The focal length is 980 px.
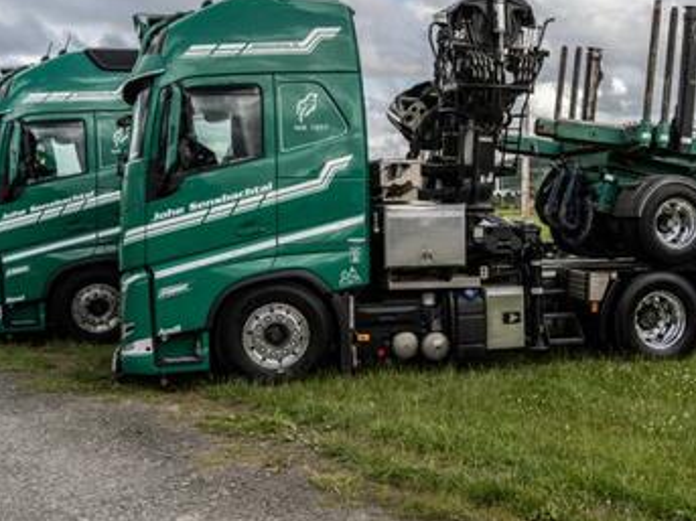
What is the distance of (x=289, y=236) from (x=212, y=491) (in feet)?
11.4

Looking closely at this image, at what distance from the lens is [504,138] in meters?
10.4

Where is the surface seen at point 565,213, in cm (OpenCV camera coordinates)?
(253, -54, 1118)

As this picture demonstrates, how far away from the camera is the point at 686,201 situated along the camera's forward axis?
10174mm

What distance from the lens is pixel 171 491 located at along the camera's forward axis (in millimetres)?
6304

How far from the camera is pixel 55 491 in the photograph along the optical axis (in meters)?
6.42

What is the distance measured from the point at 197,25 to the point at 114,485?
4.54 m

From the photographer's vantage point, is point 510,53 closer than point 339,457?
No

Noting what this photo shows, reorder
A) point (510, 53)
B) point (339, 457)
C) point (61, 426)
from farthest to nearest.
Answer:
point (510, 53) → point (61, 426) → point (339, 457)

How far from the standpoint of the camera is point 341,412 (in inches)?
305

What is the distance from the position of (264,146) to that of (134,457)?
325cm

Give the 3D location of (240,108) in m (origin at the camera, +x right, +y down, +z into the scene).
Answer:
(-0.99, -1.42, 9.21)

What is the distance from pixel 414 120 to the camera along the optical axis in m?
10.7

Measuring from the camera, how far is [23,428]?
326 inches

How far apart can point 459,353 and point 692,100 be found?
151 inches

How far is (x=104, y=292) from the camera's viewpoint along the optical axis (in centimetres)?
1325

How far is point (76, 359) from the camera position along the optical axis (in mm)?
11637

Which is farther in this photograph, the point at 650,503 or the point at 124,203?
the point at 124,203

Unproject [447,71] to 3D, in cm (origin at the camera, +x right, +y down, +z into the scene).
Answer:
(105, -200, 1024)

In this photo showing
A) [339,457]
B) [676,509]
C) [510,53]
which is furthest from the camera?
[510,53]

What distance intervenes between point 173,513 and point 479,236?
4.88 meters

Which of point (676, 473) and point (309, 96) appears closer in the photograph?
point (676, 473)

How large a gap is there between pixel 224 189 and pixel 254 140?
0.53 m
